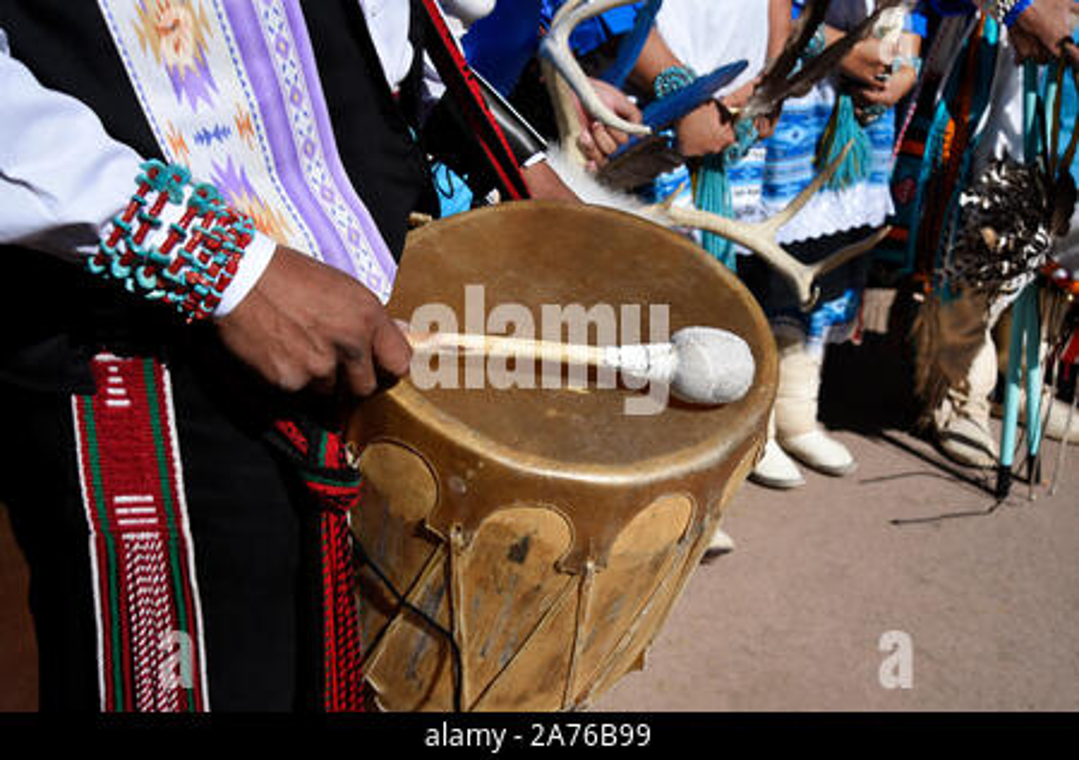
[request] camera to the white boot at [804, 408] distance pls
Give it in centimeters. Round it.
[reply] 282 centimeters.
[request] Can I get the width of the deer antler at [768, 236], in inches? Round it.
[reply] 8 inches.
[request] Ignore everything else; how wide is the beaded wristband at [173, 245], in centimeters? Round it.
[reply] 10 centimeters.
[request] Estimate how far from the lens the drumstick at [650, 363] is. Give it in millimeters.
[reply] 1285 millimeters.
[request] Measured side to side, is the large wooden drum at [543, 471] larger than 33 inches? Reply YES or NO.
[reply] NO.
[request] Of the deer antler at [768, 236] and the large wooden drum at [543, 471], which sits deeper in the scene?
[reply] The deer antler.
